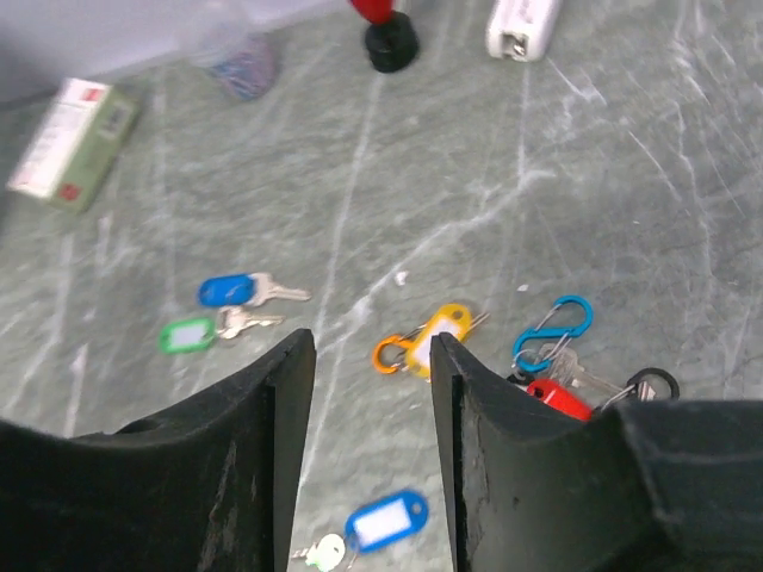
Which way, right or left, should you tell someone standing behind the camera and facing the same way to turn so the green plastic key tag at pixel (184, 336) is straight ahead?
left
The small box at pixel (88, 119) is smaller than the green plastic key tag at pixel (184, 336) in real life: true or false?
false
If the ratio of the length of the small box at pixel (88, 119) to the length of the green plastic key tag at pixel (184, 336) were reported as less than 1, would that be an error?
yes
